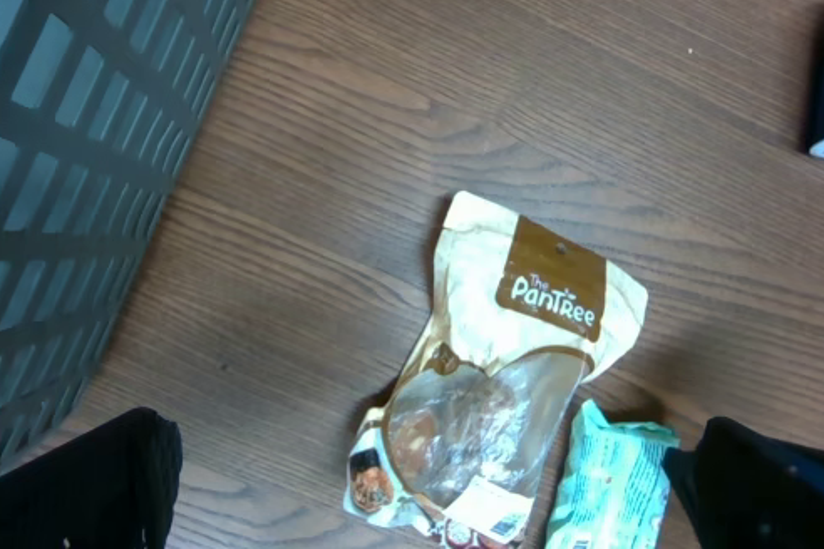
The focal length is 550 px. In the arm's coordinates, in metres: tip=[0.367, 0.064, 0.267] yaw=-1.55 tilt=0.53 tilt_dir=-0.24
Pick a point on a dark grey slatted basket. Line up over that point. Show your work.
Dark grey slatted basket: at (64, 49)
Where the gripper would land: (370, 319)
Offset right in the picture: about -0.102 m
Offset up in the picture: about 0.097 m
Picture right, in the arm's axes = (cos(yaw), sin(yaw)) = (cos(-1.55), sin(-1.55)) = (0.021, -1.000)
Picture up, in the arm's axes = (-sin(yaw), cos(yaw)) = (1.000, 0.021)
Move = offset right * picture right + offset up * picture up = -0.102 * (0.021, -1.000) + 0.097 * (1.000, 0.021) = (0.095, 0.104) m
Target = tip + move = (0.367, 0.064) + (0.095, 0.104) = (0.462, 0.168) m
Length of the move = sqrt(0.095^2 + 0.104^2) = 0.141 m
Lined up to begin with (within 0.02 m)? 0.141 >= 0.02, so no
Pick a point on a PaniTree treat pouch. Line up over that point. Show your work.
PaniTree treat pouch: at (540, 307)
Where the gripper would land: (370, 319)
Offset right in the picture: about 0.100 m
Offset up in the picture: about 0.011 m
Picture right, in the arm's axes = (cos(yaw), sin(yaw)) = (cos(-1.55), sin(-1.55)) = (0.021, -1.000)
Picture up, in the arm's axes = (-sin(yaw), cos(yaw)) = (1.000, 0.021)
Move = offset right * picture right + offset up * picture up = 0.100 * (0.021, -1.000) + 0.011 * (1.000, 0.021) = (0.013, -0.100) m
Target = tip + move = (0.367, 0.064) + (0.013, -0.100) = (0.380, -0.036) m
Length of the move = sqrt(0.013^2 + (-0.100)^2) = 0.101 m
Lined up to begin with (within 0.02 m)? 0.101 >= 0.02, so no
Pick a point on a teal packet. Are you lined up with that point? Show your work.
Teal packet: at (615, 487)
Where the gripper would land: (370, 319)
Offset right in the picture: about 0.161 m
Offset up in the picture: about -0.108 m
Picture right, in the arm's axes = (cos(yaw), sin(yaw)) = (cos(-1.55), sin(-1.55)) = (0.021, -1.000)
Picture up, in the arm's axes = (-sin(yaw), cos(yaw)) = (1.000, 0.021)
Move = offset right * picture right + offset up * picture up = 0.161 * (0.021, -1.000) + (-0.108) * (1.000, 0.021) = (-0.105, -0.163) m
Target = tip + move = (0.367, 0.064) + (-0.105, -0.163) = (0.262, -0.099) m
Length of the move = sqrt((-0.105)^2 + (-0.163)^2) = 0.194 m
Lined up (within 0.02 m)? 0.194 >= 0.02, so no
